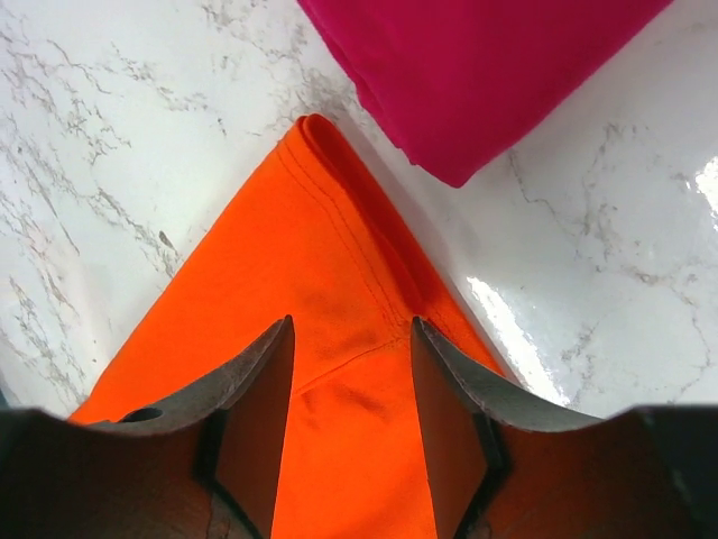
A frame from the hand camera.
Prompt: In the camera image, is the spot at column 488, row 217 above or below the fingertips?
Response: In the camera image, the spot at column 488, row 217 is above the fingertips.

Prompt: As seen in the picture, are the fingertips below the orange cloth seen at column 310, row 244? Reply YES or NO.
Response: YES.

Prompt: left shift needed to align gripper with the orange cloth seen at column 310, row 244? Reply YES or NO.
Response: YES

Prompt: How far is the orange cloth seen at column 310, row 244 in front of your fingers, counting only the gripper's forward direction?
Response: The orange cloth seen at column 310, row 244: 5.6 cm.

